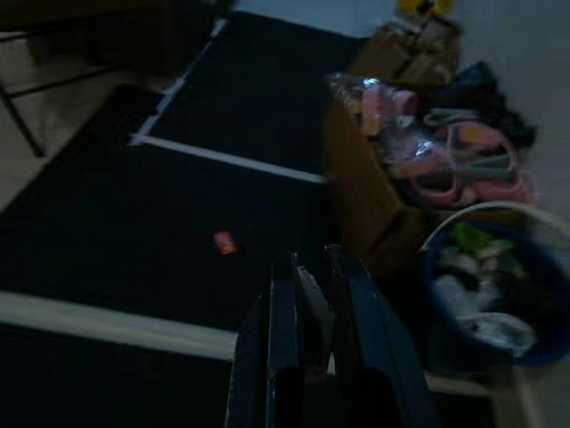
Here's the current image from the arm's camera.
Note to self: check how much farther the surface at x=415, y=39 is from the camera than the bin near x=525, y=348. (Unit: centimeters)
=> about 71.5 centimetres
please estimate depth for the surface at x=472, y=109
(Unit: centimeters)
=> about 91.2 centimetres
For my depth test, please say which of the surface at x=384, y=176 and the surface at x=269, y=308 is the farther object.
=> the surface at x=384, y=176
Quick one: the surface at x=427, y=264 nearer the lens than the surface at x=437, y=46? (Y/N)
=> Y
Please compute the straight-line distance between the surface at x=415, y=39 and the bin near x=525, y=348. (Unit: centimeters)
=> about 111.0 centimetres
